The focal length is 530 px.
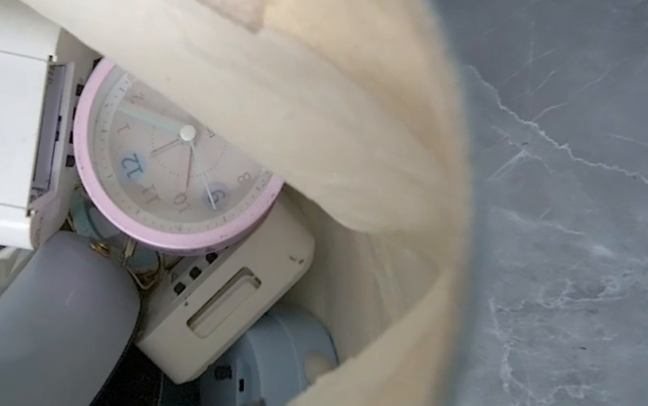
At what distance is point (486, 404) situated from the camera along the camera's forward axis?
1.010 ft

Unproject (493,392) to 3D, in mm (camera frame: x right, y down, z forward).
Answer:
(88, 91, 307)

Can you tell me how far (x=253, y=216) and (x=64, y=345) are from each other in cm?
8.9

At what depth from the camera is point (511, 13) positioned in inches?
11.91

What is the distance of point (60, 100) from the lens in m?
0.20

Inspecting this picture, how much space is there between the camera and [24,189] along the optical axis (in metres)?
0.20

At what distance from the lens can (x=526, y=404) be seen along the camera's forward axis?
0.30 m

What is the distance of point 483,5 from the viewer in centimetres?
30.5

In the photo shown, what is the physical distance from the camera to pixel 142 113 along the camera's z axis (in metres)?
0.20

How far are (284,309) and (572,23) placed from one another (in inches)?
8.35

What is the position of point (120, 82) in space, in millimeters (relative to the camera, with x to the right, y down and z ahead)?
(-79, -44, 196)

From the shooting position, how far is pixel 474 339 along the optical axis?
12.13 inches

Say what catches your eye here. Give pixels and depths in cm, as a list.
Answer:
- white digital clock (5, 123): 19.1 cm

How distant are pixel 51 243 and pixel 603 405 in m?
0.28

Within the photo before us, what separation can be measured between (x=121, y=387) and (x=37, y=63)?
0.14m
